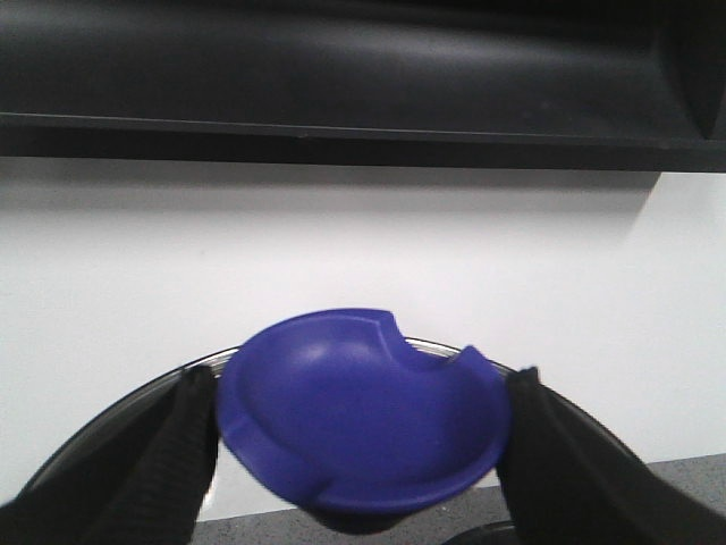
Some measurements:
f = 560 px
What's the z-distance of the dark range hood seen at (363, 80) from the camera in cm? Don't use digits. Answer: thirty-six centimetres
Tell me the distance between the spot at (649, 179) and the dark range hood seen at (363, 80). Measure in cm. Don't use digits. Answer: twenty-six centimetres
Is the spot at (649, 179) more remote from the camera than the spot at (680, 446)? (yes/no) Answer: no
So which is further, the spot at (324, 522) or the spot at (174, 234)? Answer: the spot at (174, 234)
